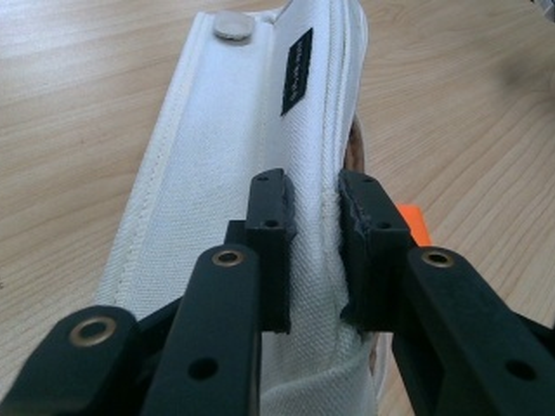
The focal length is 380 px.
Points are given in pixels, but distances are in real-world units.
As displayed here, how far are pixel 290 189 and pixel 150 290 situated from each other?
0.259 ft

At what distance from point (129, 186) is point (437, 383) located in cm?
16.3

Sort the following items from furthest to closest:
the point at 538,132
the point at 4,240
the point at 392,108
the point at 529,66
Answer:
the point at 529,66, the point at 538,132, the point at 392,108, the point at 4,240

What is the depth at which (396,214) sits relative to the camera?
88mm

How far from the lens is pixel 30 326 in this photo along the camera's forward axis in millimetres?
143

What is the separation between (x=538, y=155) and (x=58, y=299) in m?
0.326

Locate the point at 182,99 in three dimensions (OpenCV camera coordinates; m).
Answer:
(-0.054, -0.062, 0.216)

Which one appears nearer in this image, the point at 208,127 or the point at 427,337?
the point at 427,337

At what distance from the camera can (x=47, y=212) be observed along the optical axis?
0.554 feet

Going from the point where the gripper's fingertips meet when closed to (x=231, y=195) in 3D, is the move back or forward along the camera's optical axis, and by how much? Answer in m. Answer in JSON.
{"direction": "forward", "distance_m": 0.076}

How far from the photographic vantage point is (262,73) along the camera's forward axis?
234 mm

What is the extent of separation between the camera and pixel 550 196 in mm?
258

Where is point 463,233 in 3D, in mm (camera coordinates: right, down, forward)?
(111, 15, 220)

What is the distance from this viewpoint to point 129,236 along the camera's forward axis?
0.168 meters

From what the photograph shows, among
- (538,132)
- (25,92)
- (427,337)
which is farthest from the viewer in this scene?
(538,132)

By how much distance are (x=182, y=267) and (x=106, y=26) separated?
0.592 ft

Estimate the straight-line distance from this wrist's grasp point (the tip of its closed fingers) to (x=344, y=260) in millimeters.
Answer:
18

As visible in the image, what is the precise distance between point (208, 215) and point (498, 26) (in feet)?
1.324

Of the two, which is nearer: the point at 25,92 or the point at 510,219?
the point at 25,92

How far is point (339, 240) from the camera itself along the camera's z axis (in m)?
0.101

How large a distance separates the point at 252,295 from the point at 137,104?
0.183m

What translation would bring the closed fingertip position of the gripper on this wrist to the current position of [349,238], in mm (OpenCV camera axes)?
(5, 6, -16)

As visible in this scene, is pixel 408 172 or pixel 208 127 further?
pixel 408 172

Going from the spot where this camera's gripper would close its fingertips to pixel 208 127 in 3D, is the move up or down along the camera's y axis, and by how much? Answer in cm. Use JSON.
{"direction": "up", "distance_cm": 4.6}

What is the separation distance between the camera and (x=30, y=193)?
0.172 metres

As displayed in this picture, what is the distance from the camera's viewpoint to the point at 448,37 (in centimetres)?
35.8

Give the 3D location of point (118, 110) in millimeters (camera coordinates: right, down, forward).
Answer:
(-88, -54, 210)
